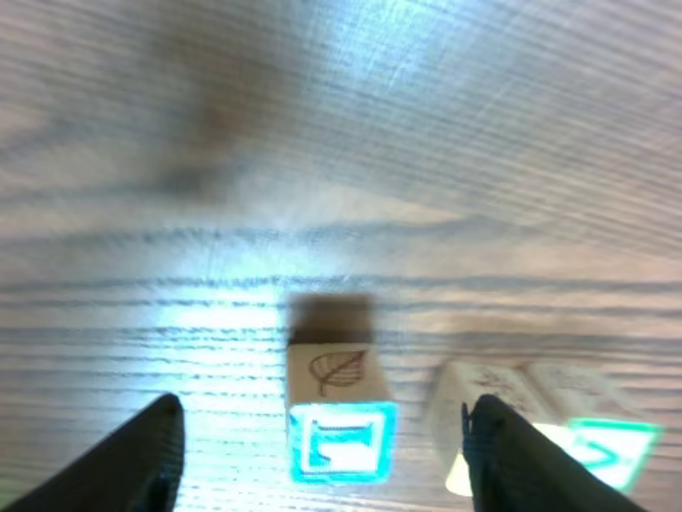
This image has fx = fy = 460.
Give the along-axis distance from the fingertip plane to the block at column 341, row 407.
Still 2.6 cm.
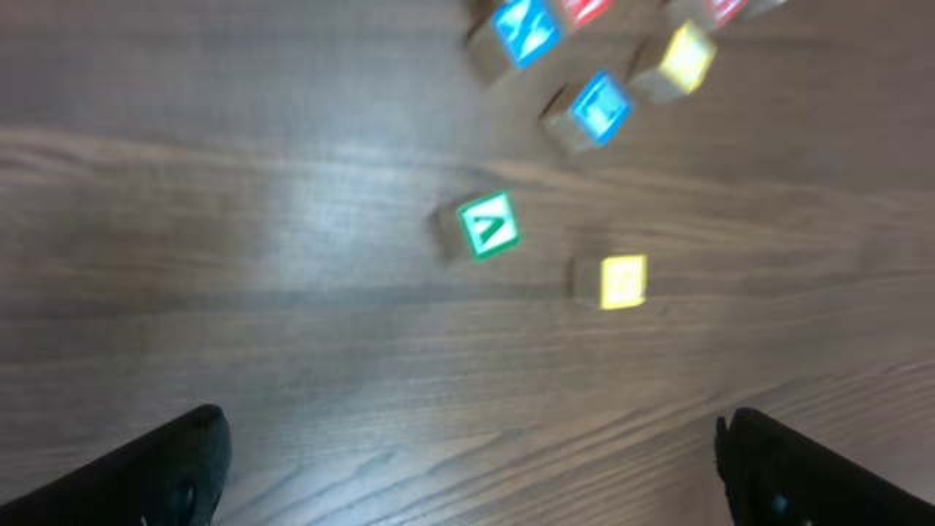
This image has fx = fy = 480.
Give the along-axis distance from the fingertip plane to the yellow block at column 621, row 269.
Still 17.4 cm.
